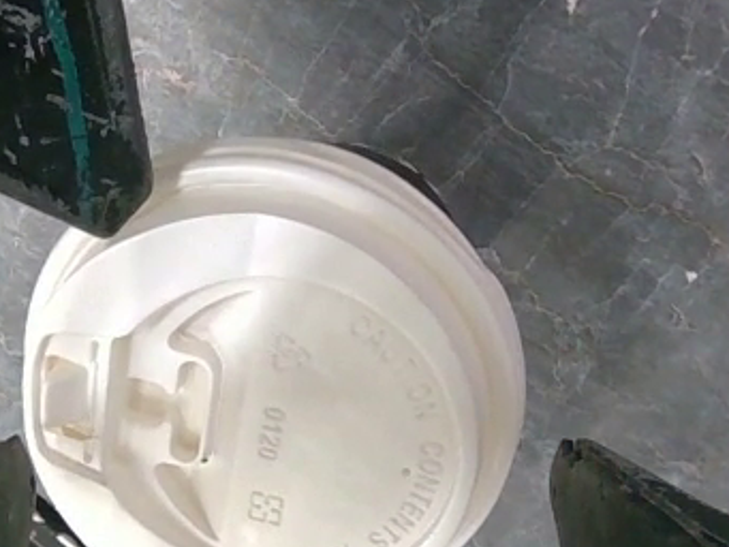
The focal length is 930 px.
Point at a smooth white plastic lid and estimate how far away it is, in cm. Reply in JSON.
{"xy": [274, 383], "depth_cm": 15.1}
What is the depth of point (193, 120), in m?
0.27
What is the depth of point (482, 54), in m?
0.24
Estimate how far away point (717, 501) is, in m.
0.27
